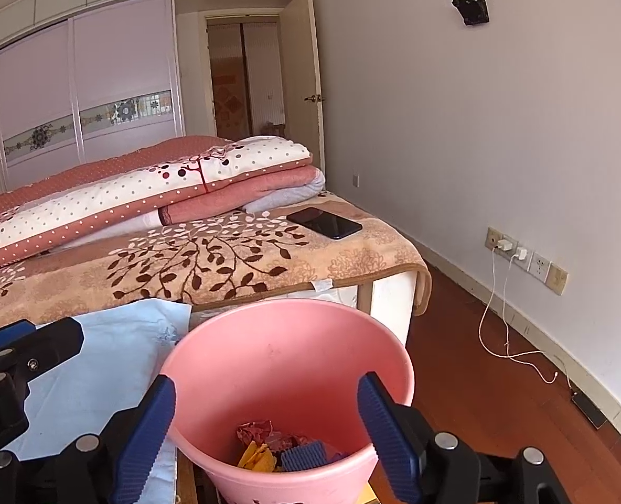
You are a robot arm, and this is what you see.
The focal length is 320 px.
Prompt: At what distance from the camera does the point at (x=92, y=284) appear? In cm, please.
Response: approximately 45.6 centimeters

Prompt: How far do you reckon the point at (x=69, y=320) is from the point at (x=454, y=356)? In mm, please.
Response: approximately 1093 millimeters

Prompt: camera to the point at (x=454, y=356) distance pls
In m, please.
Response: approximately 0.974 meters

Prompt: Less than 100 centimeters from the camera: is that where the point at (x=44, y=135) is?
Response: no

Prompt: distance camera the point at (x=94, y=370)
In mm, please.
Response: approximately 289 millimeters

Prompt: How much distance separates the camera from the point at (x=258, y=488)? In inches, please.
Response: approximately 6.8 inches

